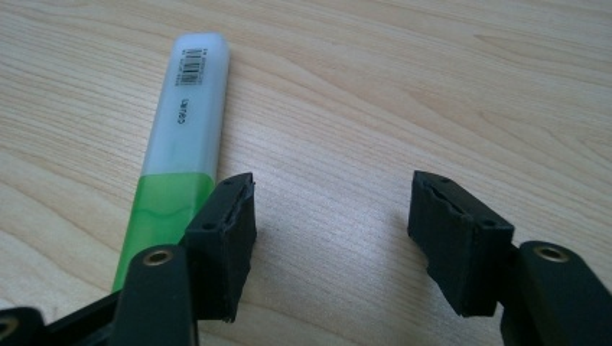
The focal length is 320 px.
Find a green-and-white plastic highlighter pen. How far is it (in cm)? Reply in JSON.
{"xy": [175, 188], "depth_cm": 10.3}
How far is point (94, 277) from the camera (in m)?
0.101
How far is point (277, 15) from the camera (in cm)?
17.7
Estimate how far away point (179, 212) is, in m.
0.098
